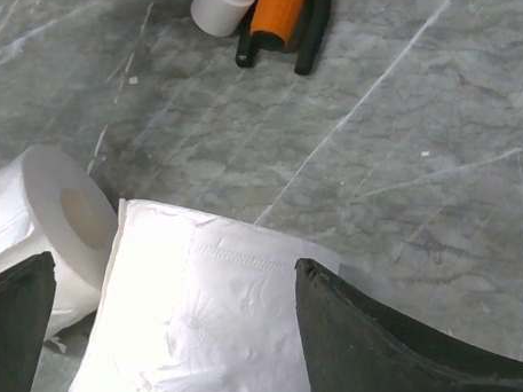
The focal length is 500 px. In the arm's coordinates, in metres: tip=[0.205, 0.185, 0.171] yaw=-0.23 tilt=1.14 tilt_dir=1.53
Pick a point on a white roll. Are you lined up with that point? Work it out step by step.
White roll: pixel (189, 390)
Going straight down, the gripper lands at: (228, 279)
Offset right in the image ≈ -0.017 m
Offset up in the image ≈ -0.043 m
Image right, in the arm's axes = (cos(yaw), sin(yaw)) = (cos(-0.23), sin(-0.23)) = (0.974, -0.228)
Image up, in the arm's axes = (-sin(yaw), cos(yaw)) = (0.228, 0.974)
Move = offset right × image right + offset up × image up = -0.017 × (0.974, -0.228) + (-0.043) × (0.228, 0.974) = (-0.026, -0.038) m
New position = tip + move = (0.205, 0.185) + (-0.026, -0.038) = (0.179, 0.147) m
Length of the move = √((-0.026)² + (-0.038)²) = 0.046 m
Lined up (within 0.02 m)? 0.046 ≥ 0.02, so no
